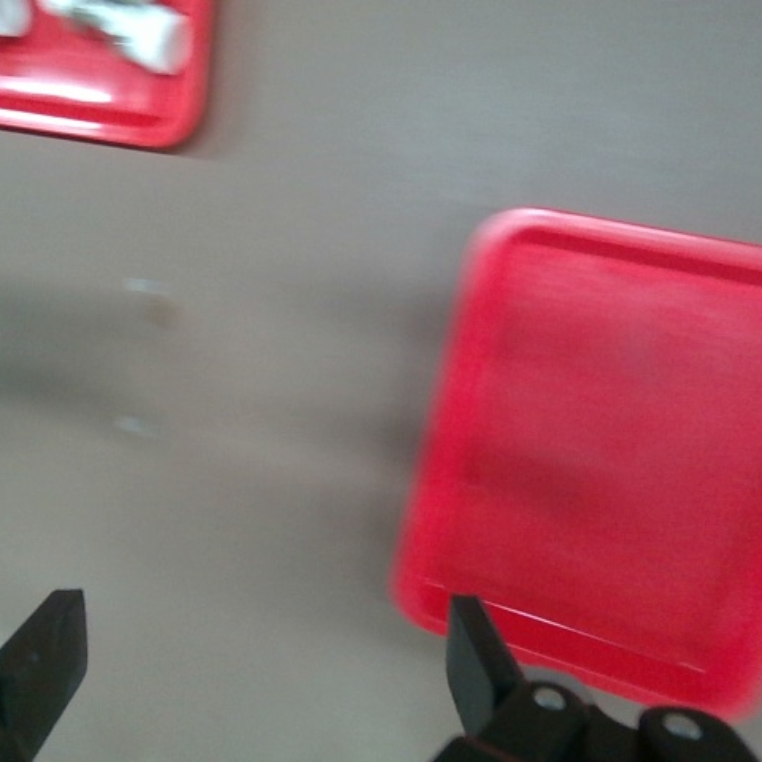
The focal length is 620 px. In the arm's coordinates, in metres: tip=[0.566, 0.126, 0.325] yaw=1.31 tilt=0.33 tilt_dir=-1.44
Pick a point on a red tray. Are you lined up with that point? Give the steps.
Red tray: at (618, 480)
Going straight down, the gripper lands at: (427, 362)
Gap right in the picture ≈ 0.142 m
Gap up in the picture ≈ -0.080 m
Picture right, in the arm's axes = (cos(yaw), sin(yaw)) = (cos(1.31), sin(1.31)) = (0.258, 0.966)
Picture up, in the arm's axes = (-sin(yaw), cos(yaw)) = (-0.966, 0.258)
Move = gap right * picture right + gap up * picture up = 0.142 * (0.258, 0.966) + (-0.080) * (-0.966, 0.258) = (0.114, 0.117) m
Goal = tip + move = (0.566, 0.126) + (0.114, 0.117) = (0.680, 0.243) m
Distance to move = sqrt(0.114^2 + 0.117^2) = 0.163 m
Lined up (within 0.02 m)? 0.163 >= 0.02, so no
